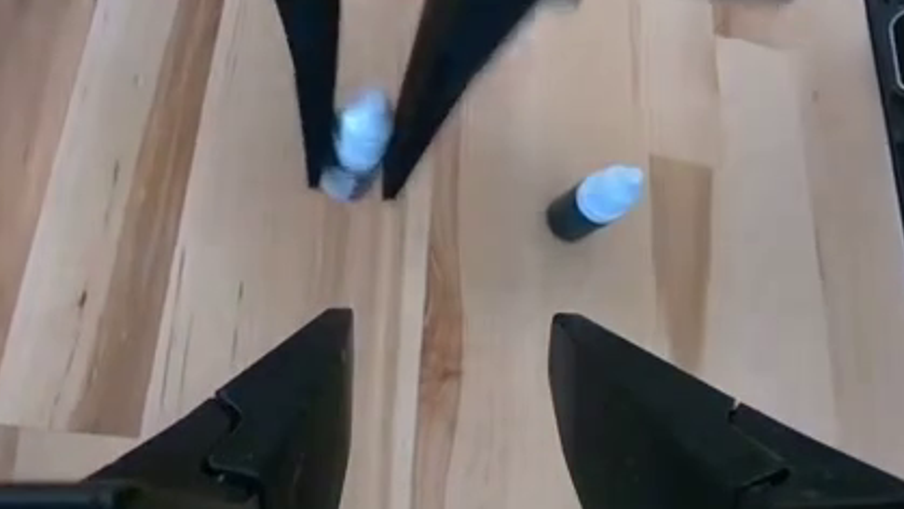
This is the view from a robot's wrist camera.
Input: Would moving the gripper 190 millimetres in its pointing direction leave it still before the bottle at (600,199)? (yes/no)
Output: No
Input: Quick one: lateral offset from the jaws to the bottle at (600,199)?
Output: Right 59 millimetres
